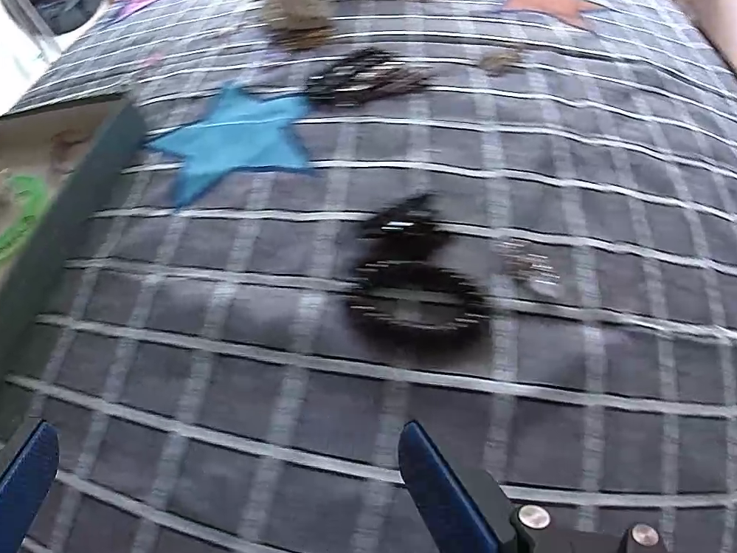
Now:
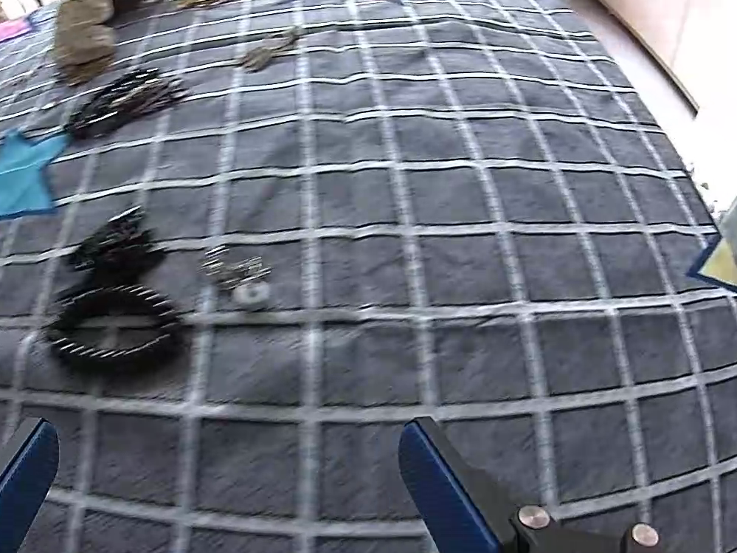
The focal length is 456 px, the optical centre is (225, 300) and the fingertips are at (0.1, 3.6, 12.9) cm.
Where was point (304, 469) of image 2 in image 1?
[587, 448]
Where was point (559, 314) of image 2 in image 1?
out of view
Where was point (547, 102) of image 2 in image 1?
[725, 159]
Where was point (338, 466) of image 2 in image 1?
[613, 446]
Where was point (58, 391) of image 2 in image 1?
[354, 360]
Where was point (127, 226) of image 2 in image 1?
[422, 202]
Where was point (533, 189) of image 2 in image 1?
[721, 235]
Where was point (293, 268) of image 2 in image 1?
[568, 269]
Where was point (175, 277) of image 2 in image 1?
[469, 260]
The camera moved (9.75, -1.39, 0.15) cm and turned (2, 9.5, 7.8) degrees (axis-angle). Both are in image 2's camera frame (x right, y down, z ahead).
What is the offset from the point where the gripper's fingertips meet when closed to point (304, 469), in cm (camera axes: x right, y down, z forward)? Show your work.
Same point in image 1: (587, 448)
Lens distortion: too large to triangulate
Estimated depth ≈ 14.4 cm
Right of the camera ≈ 2.7 cm
Down from the camera ≈ 5.7 cm
From the fingertips = (right, down, depth) - fingertips = (2.7, 5.7, 14.4) - (0.1, 3.6, 12.9) = (2.6, 2.1, 1.5) cm
Would closing now pinch that exact spot? no
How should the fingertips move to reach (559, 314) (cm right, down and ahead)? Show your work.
Same point in image 1: out of view, so can't triangulate
Estimated depth ≈ 14.3 cm
Right of the camera ≈ 13.1 cm
Down from the camera ≈ 0.5 cm
From the fingertips = (right, down, depth) - fingertips = (13.1, 0.5, 14.3) - (0.1, 3.6, 12.9) = (13.0, -3.1, 1.4) cm
Would closing now pinch that exact spot? no
